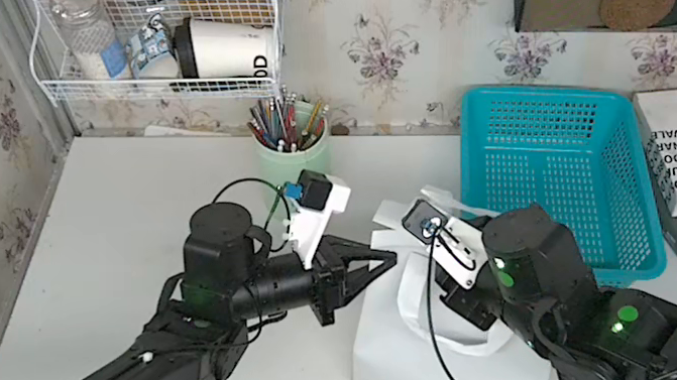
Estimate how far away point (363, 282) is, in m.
0.780
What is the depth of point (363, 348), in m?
0.861
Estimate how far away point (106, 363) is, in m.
0.574
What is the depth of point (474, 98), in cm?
114.6
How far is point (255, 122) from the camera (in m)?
1.020
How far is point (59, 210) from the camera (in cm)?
113.9
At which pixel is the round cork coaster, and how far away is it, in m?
(628, 3), 0.993 m
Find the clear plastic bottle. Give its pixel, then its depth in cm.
(85, 34), 93.5 cm
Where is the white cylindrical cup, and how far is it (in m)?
(202, 49), 0.959 m
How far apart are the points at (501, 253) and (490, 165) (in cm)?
63.9
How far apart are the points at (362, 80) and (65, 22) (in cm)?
47.5
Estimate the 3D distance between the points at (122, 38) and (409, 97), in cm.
46.4
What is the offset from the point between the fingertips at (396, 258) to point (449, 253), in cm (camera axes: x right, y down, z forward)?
4.6, -1.8, -16.5
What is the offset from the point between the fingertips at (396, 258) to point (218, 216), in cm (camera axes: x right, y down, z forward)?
-16.5, -4.9, -11.3
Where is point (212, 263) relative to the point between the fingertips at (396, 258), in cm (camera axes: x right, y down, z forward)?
-16.3, -0.7, -14.2
